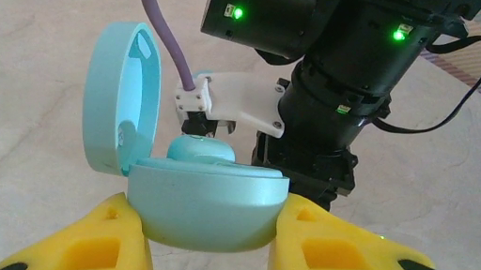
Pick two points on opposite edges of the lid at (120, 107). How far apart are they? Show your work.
True size ≈ 3.7 cm
Endpoints: (117, 174), (126, 22)
Apparent size = √((126 - 117)² + (174 - 22)²) = 152 px
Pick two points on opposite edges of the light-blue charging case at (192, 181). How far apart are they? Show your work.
True size ≈ 5.2 cm
Endpoints: (88, 68), (254, 248)
Apparent size = √((254 - 88)² + (248 - 68)²) = 245 px
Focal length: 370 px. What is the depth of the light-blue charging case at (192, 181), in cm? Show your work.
Depth = focal length · true size / apparent size = 370 · 5.2 / 245 = 7.9 cm
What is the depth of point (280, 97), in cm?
27.3
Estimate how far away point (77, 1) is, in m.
0.54
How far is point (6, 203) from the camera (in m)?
0.29
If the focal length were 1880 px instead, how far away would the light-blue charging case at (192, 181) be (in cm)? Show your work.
Depth = focal length · true size / apparent size = 1880 · 5.2 / 245 = 39.9 cm
